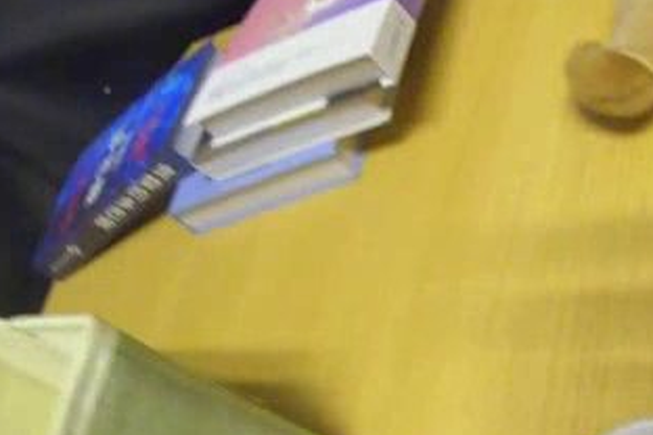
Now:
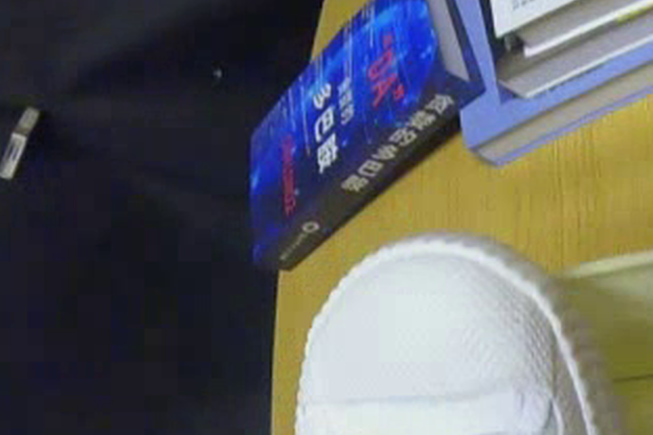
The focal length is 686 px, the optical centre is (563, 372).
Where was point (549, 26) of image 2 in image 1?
[224, 122]
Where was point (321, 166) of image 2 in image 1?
[88, 201]
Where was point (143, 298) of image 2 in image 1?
out of view
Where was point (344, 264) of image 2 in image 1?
[82, 290]
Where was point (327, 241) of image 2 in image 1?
[87, 267]
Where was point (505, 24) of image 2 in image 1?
[196, 114]
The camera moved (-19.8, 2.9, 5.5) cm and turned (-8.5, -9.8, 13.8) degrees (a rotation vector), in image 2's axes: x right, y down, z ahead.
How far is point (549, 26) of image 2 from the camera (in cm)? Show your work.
In image 1: (224, 122)
Lens distortion: too large to triangulate
Depth ≈ 34.3 cm
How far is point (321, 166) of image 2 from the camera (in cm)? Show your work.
In image 1: (88, 201)
Lens distortion: too large to triangulate
Depth ≈ 49.0 cm
